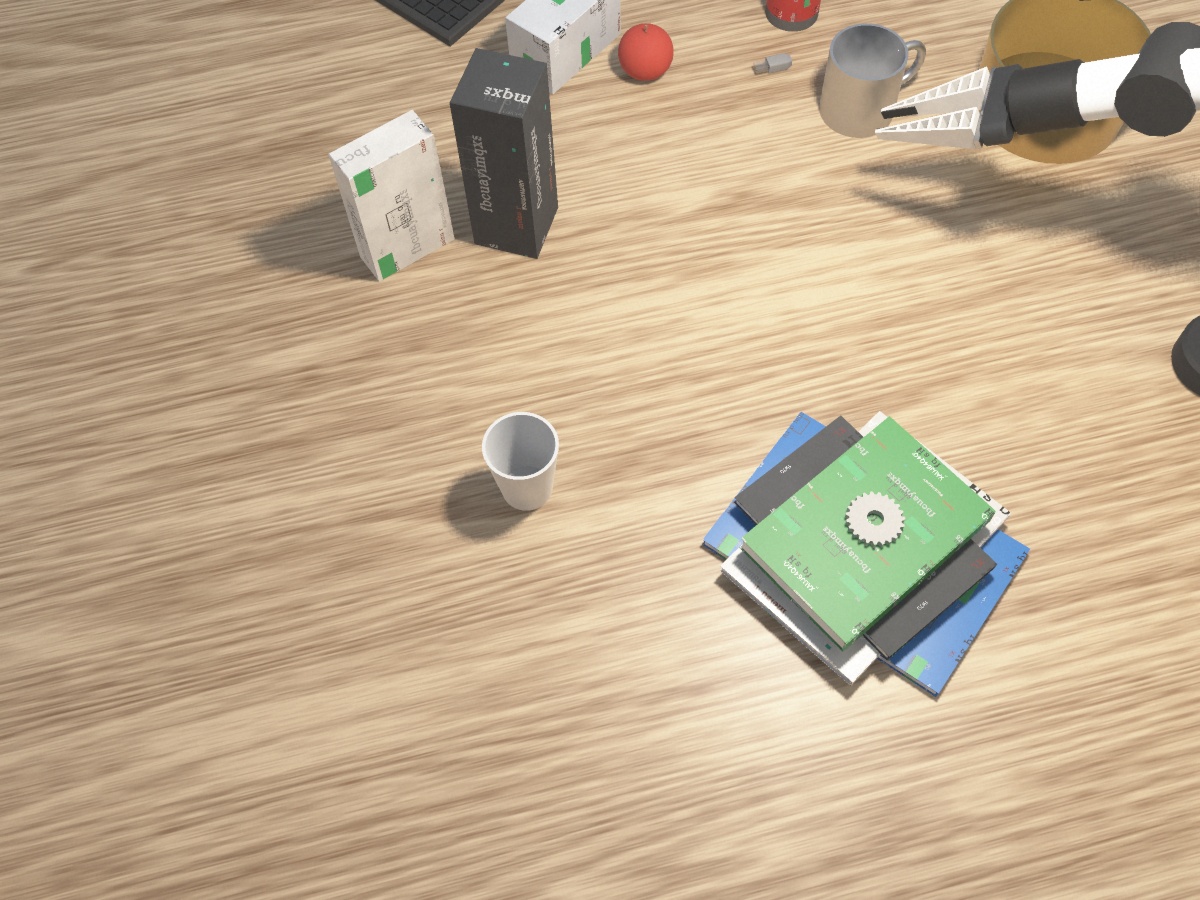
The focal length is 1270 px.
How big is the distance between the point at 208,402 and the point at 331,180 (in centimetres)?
29.6

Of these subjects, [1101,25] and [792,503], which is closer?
[792,503]

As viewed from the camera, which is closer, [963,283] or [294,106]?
[963,283]

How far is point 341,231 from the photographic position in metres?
1.36

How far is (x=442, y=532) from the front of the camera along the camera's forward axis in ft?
3.89

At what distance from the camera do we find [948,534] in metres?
1.11

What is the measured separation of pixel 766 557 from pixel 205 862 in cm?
53.6

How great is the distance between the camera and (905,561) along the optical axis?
3.620 feet

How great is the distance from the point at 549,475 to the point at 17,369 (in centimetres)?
57.2

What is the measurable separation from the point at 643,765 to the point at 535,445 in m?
0.31

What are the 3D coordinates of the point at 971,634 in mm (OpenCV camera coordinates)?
(327, 162, 1116)

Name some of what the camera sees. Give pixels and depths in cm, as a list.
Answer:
- box [506, 151]: 119.4 cm
- mug [859, 96]: 134.7 cm

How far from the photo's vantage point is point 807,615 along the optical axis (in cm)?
110.3

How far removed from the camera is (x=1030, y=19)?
4.615ft

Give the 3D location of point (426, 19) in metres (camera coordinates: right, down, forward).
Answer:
(-0.203, -0.504, 1.483)

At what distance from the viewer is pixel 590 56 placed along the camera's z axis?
57.41 inches

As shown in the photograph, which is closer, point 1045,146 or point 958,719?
point 958,719

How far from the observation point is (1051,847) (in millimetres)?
1040
